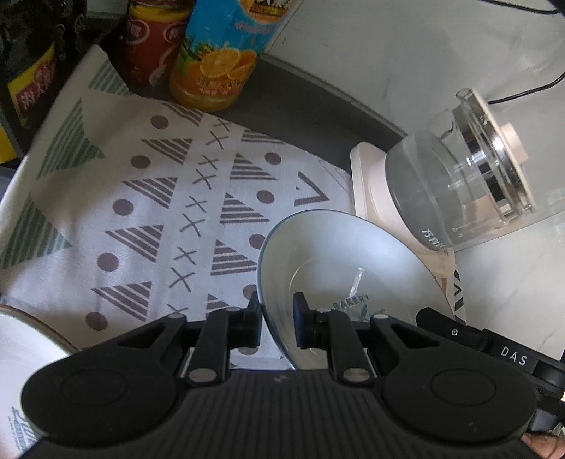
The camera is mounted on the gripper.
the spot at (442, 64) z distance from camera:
239 millimetres.
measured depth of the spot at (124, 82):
194 millimetres.
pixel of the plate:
(353, 268)
